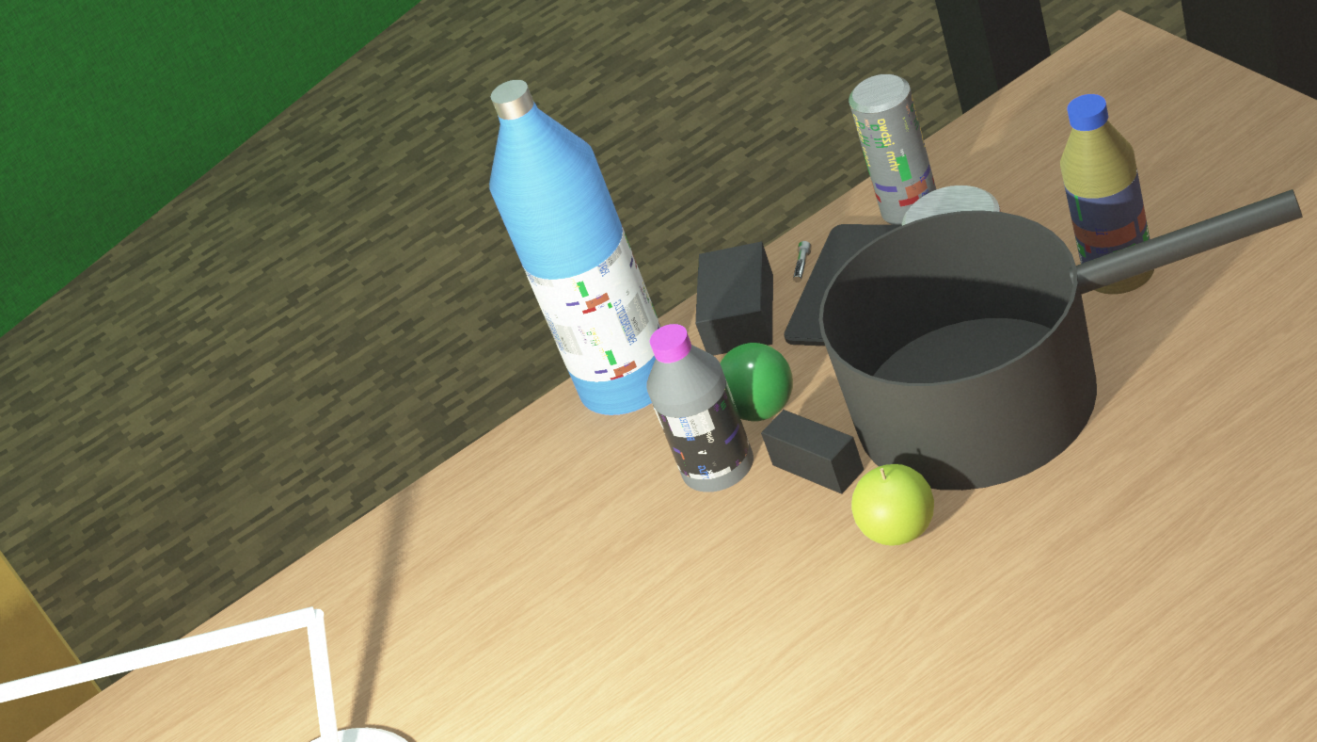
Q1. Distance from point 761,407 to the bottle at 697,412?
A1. 0.08 meters

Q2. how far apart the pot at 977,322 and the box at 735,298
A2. 0.21 meters

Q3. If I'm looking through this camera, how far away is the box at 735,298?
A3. 1.83 meters

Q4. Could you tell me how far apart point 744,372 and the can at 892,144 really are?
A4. 0.26 meters

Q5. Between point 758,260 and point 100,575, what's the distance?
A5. 1.81 meters

